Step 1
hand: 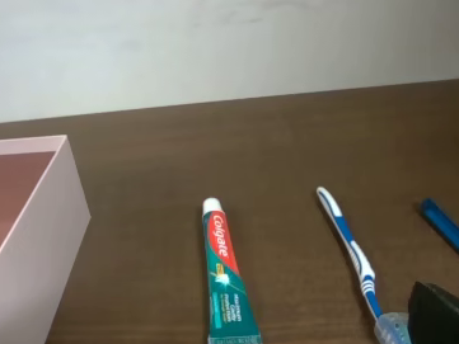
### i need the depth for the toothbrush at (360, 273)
About 12.2 inches

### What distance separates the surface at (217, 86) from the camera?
About 24.3 inches

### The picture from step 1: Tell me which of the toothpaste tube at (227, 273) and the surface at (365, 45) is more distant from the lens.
The surface at (365, 45)

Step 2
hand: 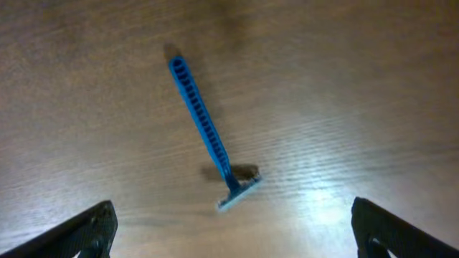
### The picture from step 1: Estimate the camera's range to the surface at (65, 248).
About 13.0 inches

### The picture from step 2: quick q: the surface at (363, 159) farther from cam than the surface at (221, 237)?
No

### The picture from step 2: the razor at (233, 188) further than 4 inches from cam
Yes

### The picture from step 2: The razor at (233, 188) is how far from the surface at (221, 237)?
About 2.3 inches

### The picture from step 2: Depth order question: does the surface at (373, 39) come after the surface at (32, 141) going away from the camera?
No

